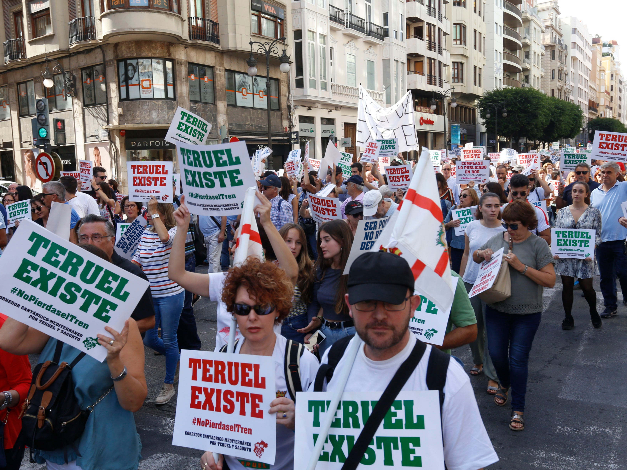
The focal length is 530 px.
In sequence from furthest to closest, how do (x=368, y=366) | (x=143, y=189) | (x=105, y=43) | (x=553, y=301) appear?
(x=105, y=43) > (x=553, y=301) > (x=143, y=189) > (x=368, y=366)

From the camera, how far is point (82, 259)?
8.15 ft

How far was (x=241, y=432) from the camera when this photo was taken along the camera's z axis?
7.45 ft

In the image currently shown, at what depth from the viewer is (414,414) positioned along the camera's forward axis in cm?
188

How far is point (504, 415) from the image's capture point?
15.7 ft

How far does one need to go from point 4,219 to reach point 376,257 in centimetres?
703

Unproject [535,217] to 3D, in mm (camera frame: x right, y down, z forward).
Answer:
(1921, -153, 4703)

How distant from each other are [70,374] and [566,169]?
11.7m

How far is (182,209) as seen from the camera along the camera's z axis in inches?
138

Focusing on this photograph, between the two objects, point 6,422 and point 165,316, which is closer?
point 6,422

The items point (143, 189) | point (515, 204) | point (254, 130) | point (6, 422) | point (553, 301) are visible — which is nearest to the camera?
point (6, 422)

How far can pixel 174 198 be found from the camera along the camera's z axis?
12.9 metres

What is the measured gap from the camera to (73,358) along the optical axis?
102 inches

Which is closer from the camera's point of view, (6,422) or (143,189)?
(6,422)

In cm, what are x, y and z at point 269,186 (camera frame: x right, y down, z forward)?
(-68, -74, 817)

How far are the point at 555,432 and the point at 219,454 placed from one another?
3263 millimetres

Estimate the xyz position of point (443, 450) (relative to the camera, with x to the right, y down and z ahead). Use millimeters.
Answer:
(469, 776, 1942)

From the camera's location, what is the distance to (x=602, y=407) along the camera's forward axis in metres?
4.92

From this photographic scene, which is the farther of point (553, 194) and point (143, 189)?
point (553, 194)

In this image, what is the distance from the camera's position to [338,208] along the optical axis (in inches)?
305

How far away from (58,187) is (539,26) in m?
88.0

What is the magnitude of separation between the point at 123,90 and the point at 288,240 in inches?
895

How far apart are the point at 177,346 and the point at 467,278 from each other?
3.02 m
